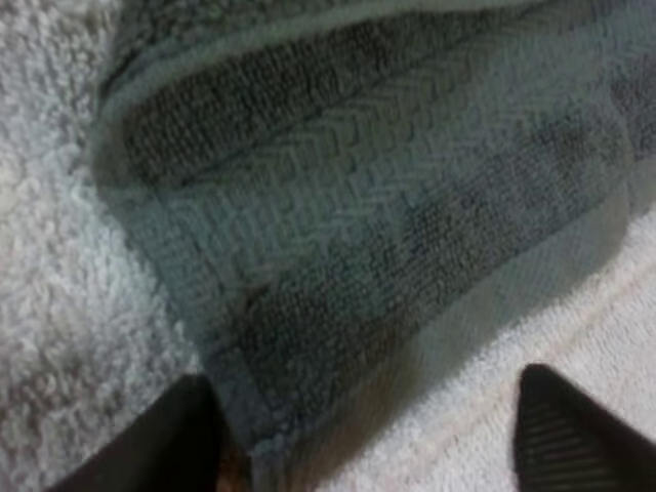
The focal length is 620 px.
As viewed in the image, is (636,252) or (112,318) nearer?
(112,318)

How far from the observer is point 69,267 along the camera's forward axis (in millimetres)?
101

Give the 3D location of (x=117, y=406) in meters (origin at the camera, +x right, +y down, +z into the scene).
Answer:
(-0.038, 0.026, 0.108)

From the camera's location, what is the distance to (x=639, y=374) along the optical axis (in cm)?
20.5

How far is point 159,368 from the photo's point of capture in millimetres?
108

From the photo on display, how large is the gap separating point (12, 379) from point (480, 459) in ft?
0.373

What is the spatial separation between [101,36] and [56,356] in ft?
0.166

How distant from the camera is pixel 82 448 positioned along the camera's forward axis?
0.345 feet

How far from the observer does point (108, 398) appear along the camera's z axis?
0.107 meters

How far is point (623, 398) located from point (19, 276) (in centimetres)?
17.9

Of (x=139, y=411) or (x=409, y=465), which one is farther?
(x=409, y=465)

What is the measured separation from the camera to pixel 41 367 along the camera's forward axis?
0.327 feet

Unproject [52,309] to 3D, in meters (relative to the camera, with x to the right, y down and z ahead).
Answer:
(-0.046, 0.008, 0.100)

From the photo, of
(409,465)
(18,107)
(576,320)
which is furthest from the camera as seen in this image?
(576,320)

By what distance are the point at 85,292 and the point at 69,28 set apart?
4.2 cm

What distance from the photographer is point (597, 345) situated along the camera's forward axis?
0.189 meters

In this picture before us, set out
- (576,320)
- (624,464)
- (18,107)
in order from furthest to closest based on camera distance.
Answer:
(576,320) > (18,107) > (624,464)

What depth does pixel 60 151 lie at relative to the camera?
0.098 metres

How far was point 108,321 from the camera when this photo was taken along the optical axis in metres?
0.104

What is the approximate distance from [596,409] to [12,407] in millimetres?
85

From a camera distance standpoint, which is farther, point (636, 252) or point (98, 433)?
point (636, 252)

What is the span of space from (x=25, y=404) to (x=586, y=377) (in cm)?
15.2

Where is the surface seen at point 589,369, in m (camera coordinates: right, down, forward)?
(0.074, 0.034, 0.188)
